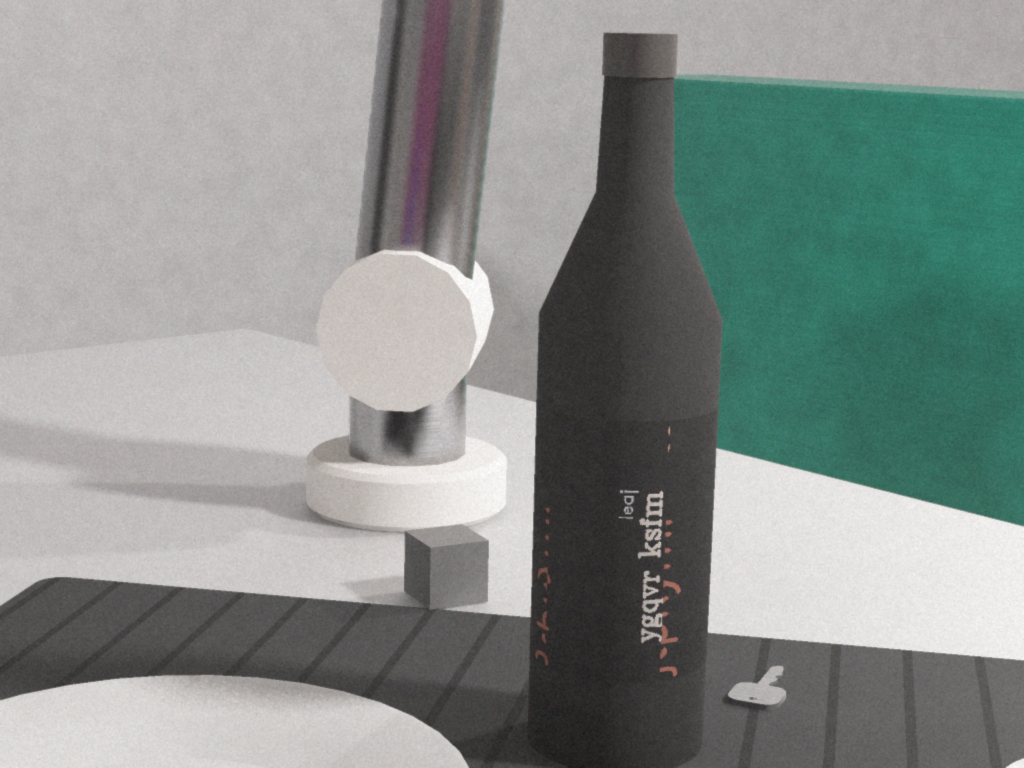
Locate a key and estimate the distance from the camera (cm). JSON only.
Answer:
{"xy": [760, 692], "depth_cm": 83.5}

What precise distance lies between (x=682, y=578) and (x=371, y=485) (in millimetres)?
378

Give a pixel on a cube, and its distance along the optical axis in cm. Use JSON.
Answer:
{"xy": [446, 566], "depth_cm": 94.8}

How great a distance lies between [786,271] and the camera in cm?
278.9

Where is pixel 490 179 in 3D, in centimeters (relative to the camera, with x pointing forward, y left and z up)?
(461.9, 5.5, 52.3)

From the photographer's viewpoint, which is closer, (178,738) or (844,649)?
(178,738)

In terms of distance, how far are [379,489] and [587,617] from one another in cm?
36.4

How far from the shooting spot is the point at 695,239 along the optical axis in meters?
2.922

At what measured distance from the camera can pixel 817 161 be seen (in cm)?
271.9

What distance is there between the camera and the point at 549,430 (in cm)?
73.8

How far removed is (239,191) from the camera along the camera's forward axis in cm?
432.1

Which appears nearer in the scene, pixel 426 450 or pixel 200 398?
pixel 426 450

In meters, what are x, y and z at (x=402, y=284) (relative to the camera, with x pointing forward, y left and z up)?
(1.068, 0.065, 0.059)

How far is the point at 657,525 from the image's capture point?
0.729 meters

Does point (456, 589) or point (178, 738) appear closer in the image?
point (178, 738)

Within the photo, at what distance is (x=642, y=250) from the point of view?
71.8 centimetres

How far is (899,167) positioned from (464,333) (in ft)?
5.483

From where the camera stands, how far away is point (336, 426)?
53.65 inches

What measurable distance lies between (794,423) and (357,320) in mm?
1820
